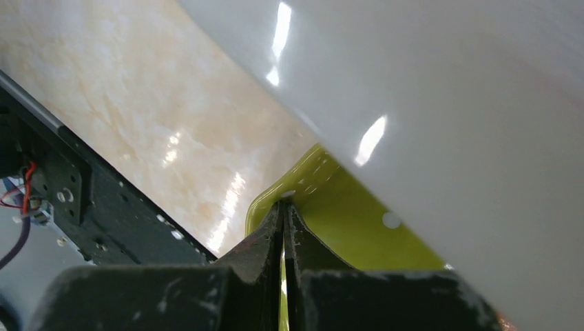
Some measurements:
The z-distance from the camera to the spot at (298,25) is 13 cm.
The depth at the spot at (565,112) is 10 cm.
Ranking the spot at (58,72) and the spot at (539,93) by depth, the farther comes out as the spot at (58,72).
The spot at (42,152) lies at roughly 26 cm from the camera.
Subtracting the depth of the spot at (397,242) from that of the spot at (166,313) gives -11 cm.
